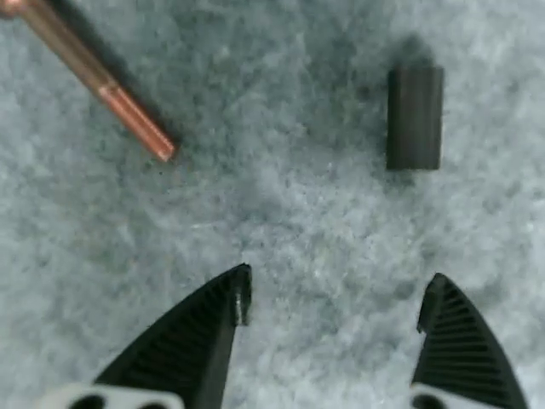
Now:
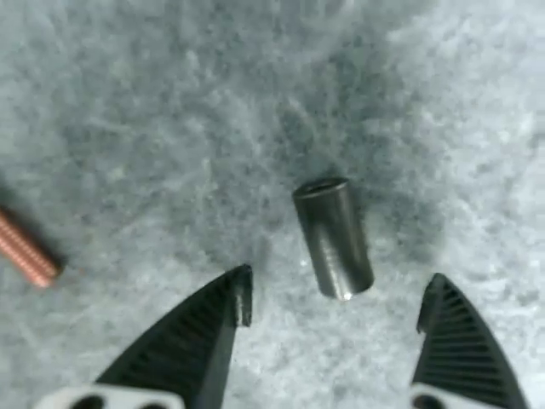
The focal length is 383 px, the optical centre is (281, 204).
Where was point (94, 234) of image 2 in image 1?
[204, 113]
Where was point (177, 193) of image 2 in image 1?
[275, 70]
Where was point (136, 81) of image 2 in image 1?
out of view
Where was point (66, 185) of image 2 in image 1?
[179, 67]
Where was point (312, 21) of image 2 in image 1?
out of view
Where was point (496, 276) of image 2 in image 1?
out of view
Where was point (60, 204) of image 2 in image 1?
[174, 85]
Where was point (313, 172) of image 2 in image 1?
[396, 42]
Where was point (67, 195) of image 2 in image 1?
[180, 77]
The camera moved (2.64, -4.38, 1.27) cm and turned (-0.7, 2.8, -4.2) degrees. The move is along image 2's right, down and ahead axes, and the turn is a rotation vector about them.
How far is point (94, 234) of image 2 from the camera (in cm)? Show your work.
Same point in image 1: (204, 113)
Lens distortion: small
With the camera's turn undone = (204, 113) rotated by (0.7, -2.8, 4.2) degrees = (191, 101)
Shift in y = 101 - 234 = -133 px
Pixels from centre = 101 - 204 = -103 px
Depth = (focal length * move down - pixels from centre * move ahead) / shift = (383 * (-4.38) - (-103) * 1.27) / (-133) = (-1677.54 - (-130.81)) / (-133) = -1546.73 / (-133) = 11.6 cm
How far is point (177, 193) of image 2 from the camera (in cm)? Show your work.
Same point in image 1: (275, 70)
Lens distortion: small
With the camera's turn undone = (275, 70) rotated by (0.7, -2.8, 4.2) degrees = (266, 64)
Shift in y = 64 - 193 = -129 px
Pixels from centre = 64 - 204 = -140 px
Depth = (focal length * move down - pixels from centre * move ahead) / shift = (383 * (-4.38) - (-140) * 1.27) / (-129) = (-1677.54 - (-177.8)) / (-129) = -1499.74 / (-129) = 11.6 cm
